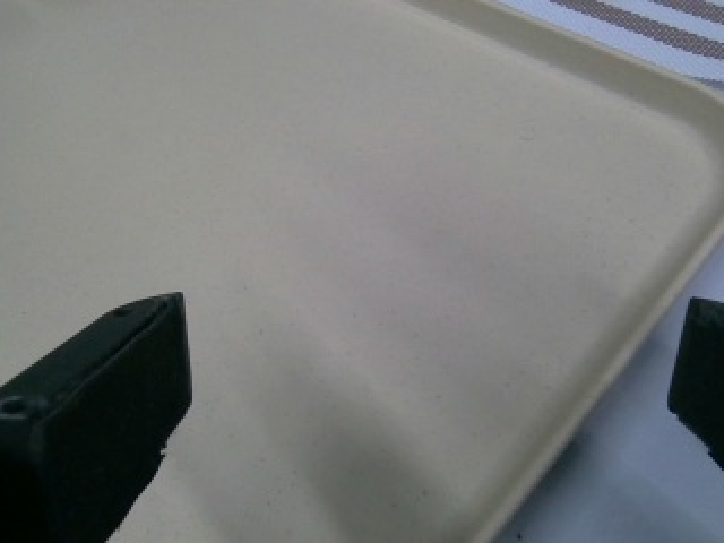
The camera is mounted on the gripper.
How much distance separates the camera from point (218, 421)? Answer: Approximately 13.2 centimeters.
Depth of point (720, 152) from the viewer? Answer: Approximately 14.8 centimeters.
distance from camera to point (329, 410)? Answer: Approximately 12.9 centimeters.
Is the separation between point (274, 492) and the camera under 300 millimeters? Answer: Yes.
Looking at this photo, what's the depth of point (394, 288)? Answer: Approximately 14.4 centimeters.
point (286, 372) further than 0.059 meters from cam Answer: Yes.
